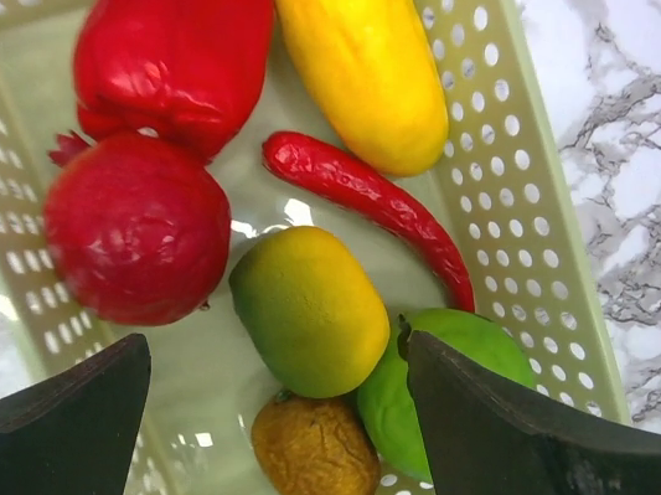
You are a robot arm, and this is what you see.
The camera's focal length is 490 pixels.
[request] What's the lateral misalignment of the yellow fruit seen at 352,32 relative to the jaws? Give it in cm.
[reply] 2.9 centimetres right
[request] what sideways move puts the gripper in line with the green fruit seen at 386,405? Give it in cm.
[reply] 4.4 centimetres right
[request] How far is the yellow fruit seen at 352,32 in front of your fingers, counting only the direction they point? Give it in cm.
[reply] 11.5 centimetres
[request] Along the direction of approach, how far does the green fruit seen at 386,405 lie ahead of the tips? Give it in cm.
[reply] 1.2 centimetres
